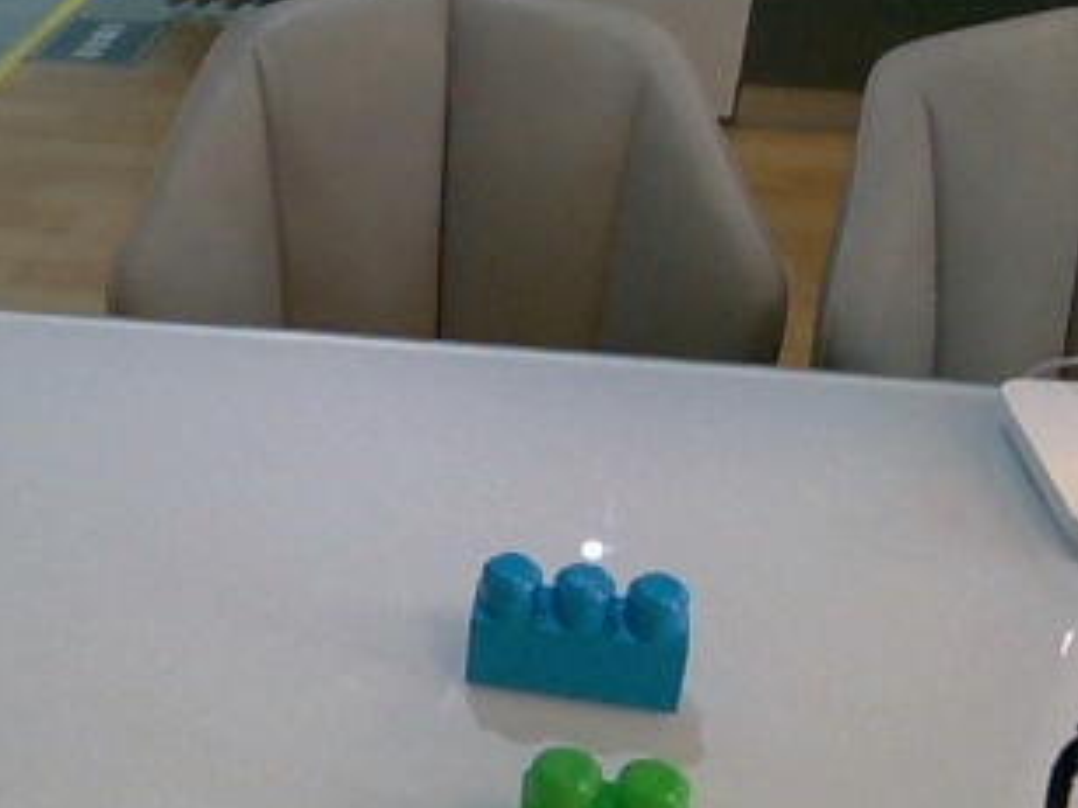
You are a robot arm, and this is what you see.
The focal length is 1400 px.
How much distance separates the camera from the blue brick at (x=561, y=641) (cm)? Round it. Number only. 60
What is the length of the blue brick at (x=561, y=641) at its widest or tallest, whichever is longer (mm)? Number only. 90
